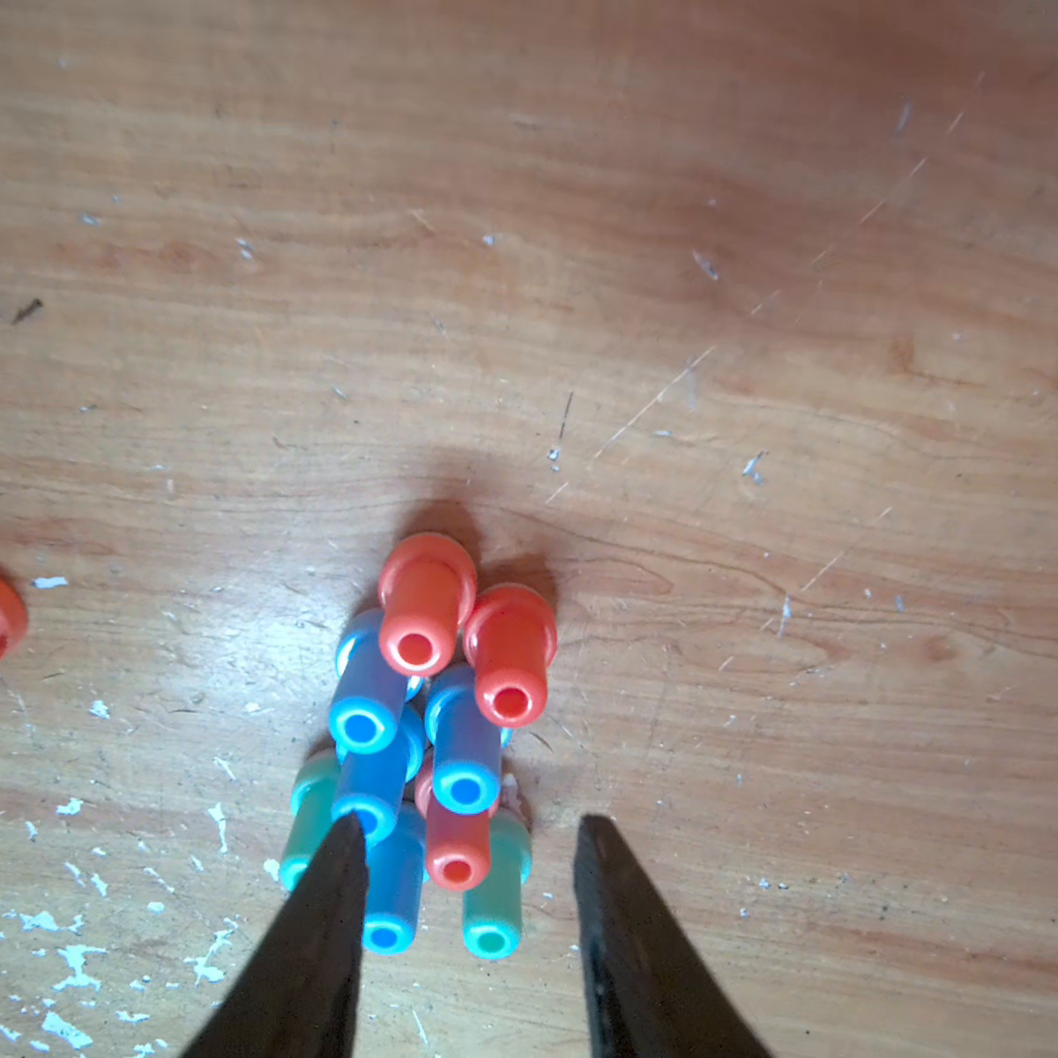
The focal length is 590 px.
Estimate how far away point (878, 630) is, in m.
0.170
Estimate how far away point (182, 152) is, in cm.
13.5
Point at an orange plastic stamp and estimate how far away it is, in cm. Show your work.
Location: (511, 626)
Opposite edges: (495, 723), (520, 585)
Span in the image = √((520 - 495)² + (723 - 585)²) = 140 px
Physical span ≈ 3.5 cm
Depth = focal length · physical span / span in the image = 590 · 3.5 / 140 = 14.8 cm
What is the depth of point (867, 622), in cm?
16.9
